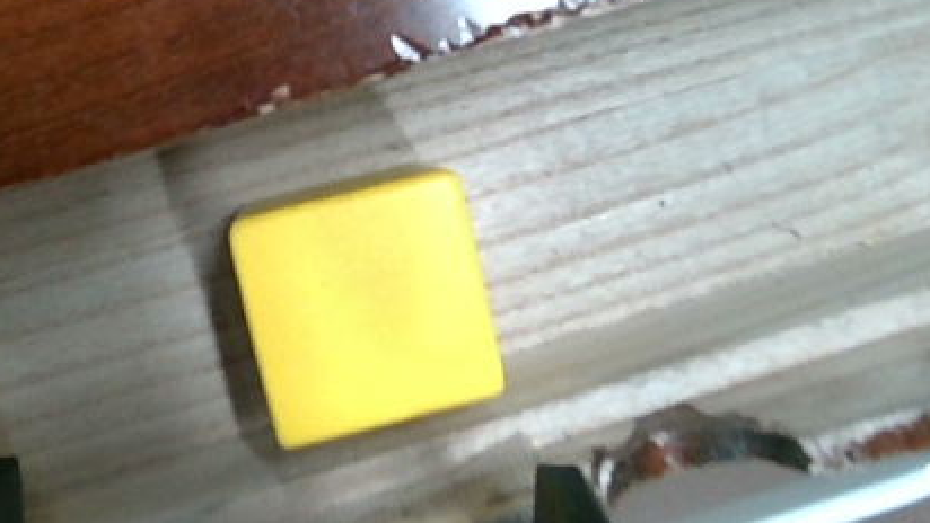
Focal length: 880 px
1. how much distance between gripper fingers and the block at <362, 305>
About 3.9cm
